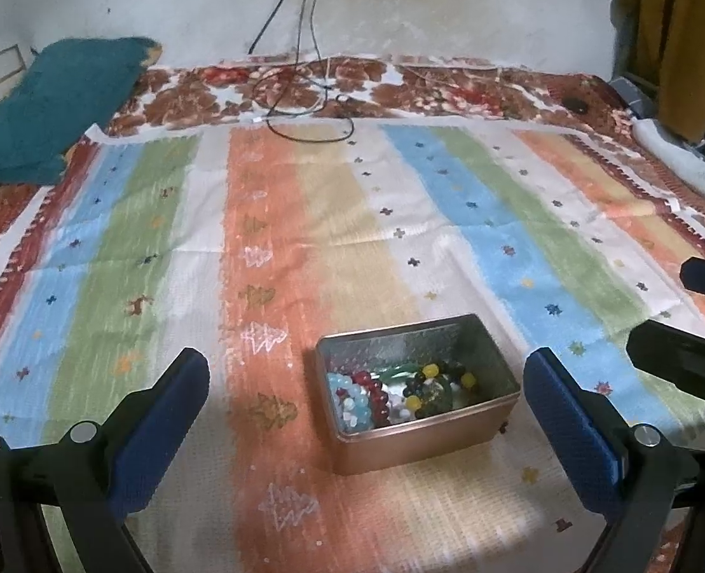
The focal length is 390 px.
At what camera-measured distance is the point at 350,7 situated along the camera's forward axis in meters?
0.900

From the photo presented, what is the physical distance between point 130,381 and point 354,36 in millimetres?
1063

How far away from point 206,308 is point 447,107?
82.1 centimetres

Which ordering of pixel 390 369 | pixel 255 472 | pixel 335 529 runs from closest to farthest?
pixel 335 529
pixel 255 472
pixel 390 369

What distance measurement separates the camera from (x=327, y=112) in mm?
833

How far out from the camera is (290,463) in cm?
27.8

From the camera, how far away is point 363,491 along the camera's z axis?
0.267 metres

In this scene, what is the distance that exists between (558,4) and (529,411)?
1.325 metres

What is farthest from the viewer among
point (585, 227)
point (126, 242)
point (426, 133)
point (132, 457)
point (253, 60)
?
point (253, 60)

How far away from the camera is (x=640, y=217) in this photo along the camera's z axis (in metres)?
0.610

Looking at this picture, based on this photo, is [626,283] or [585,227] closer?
[626,283]

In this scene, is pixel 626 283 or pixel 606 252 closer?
pixel 626 283

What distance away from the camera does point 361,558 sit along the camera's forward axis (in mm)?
223

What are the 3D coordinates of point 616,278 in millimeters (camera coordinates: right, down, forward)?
(376, -2, 469)

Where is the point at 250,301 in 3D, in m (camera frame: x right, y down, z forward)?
(-0.108, 0.017, 0.403)

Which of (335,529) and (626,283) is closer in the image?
(335,529)

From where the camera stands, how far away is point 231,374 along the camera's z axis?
0.329 m

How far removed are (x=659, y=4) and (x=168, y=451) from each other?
1.522 metres

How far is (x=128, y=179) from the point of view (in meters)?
0.575

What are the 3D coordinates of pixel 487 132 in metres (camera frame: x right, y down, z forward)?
(0.317, -0.356, 0.828)

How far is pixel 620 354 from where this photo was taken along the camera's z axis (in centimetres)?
36.7

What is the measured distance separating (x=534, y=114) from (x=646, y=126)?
40.7 cm

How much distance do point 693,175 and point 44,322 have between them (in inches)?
54.67
